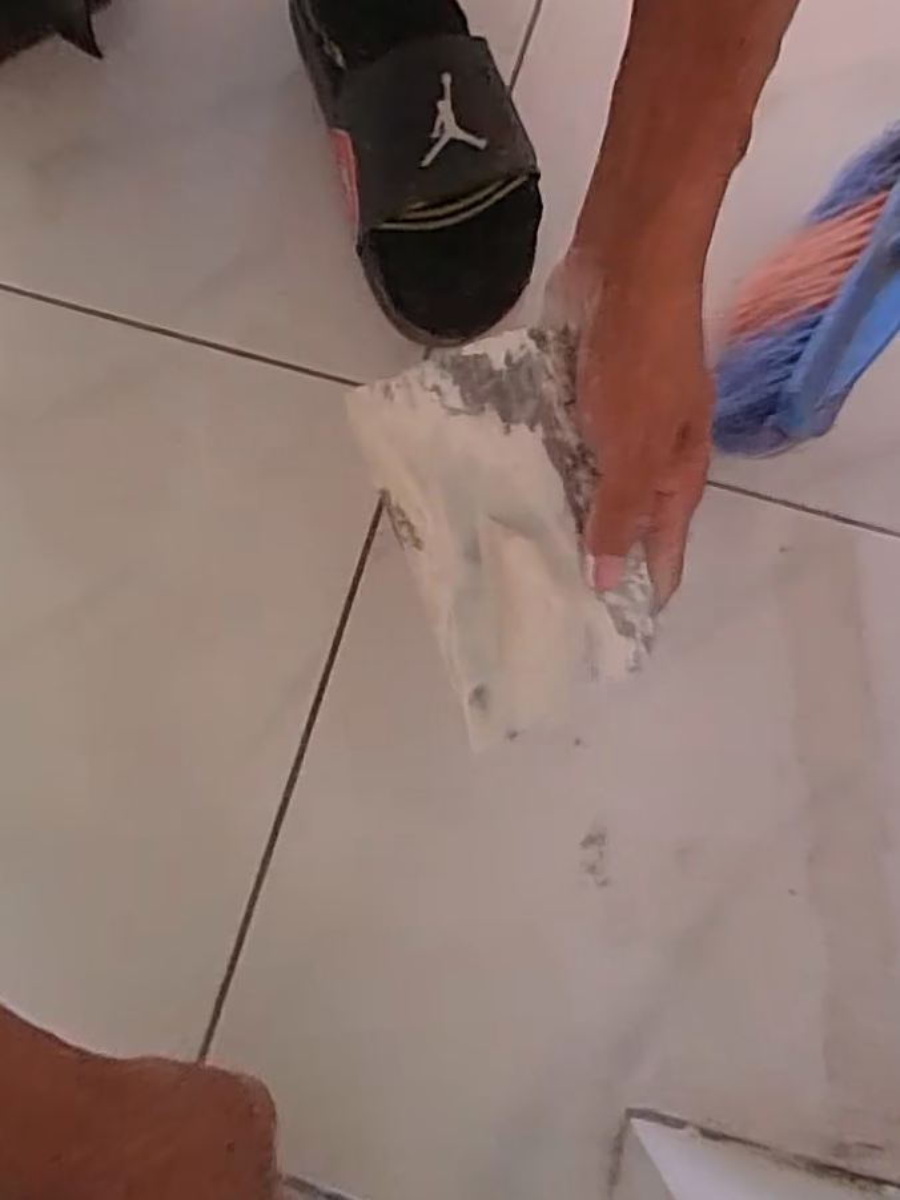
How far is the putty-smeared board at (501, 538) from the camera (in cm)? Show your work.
Edge pixels: (433, 351), (569, 709)
Physical size ≈ 14.4 cm
Size in pixels = √((569 - 433)² + (709 - 351)²) = 383 px
Focal length ≈ 760 px
Distance = focal length × physical size / size in pixels = 760 × 14.4 / 383 = 28.6 cm
